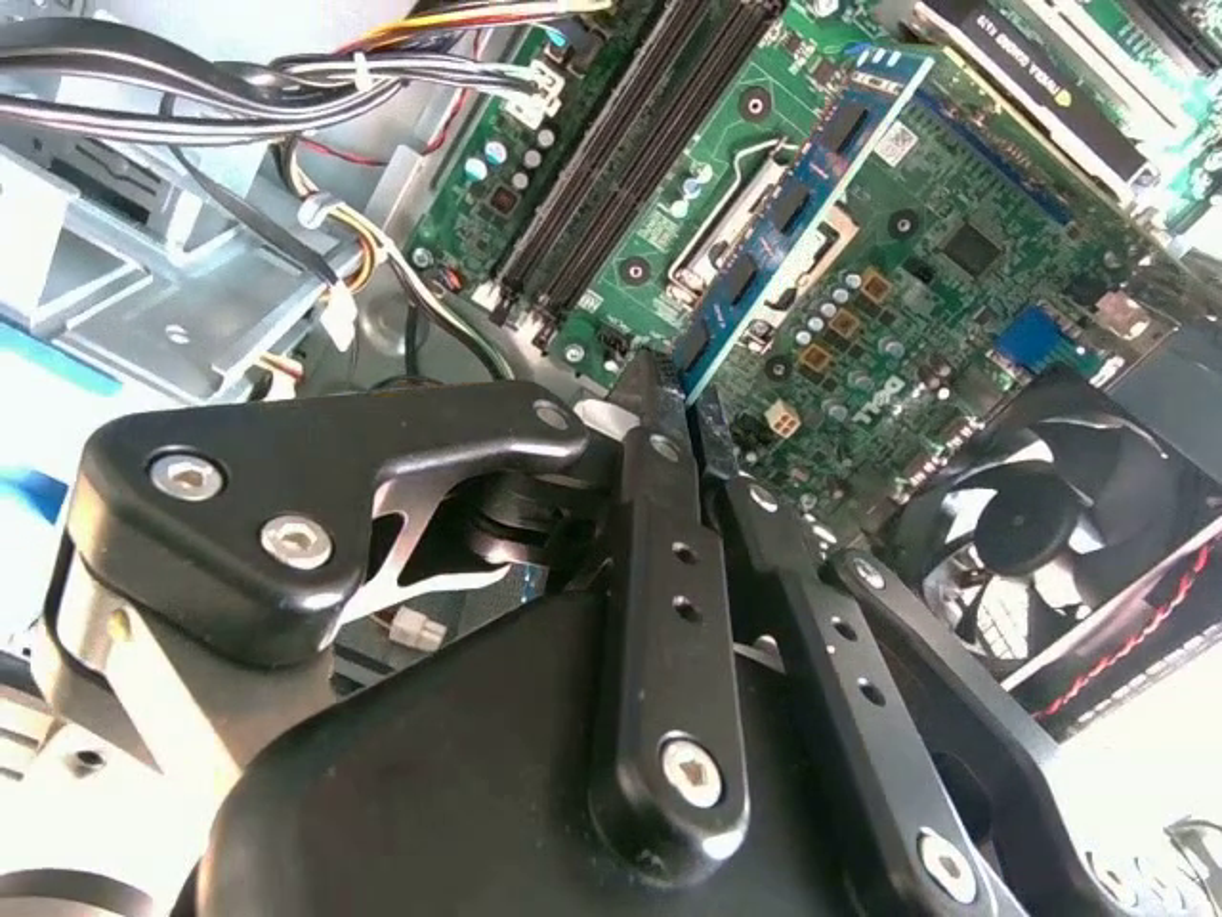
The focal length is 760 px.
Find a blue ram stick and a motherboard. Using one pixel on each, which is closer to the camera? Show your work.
Blue ram stick: pixel (783, 243), depth ≈ 15.2 cm
Motherboard: pixel (875, 211), depth ≈ 29.0 cm
Compare the depths: 15.2 < 29.0
Closer to the camera: blue ram stick
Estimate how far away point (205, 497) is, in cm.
7.4
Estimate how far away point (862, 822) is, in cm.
7.0
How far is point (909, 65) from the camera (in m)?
0.137
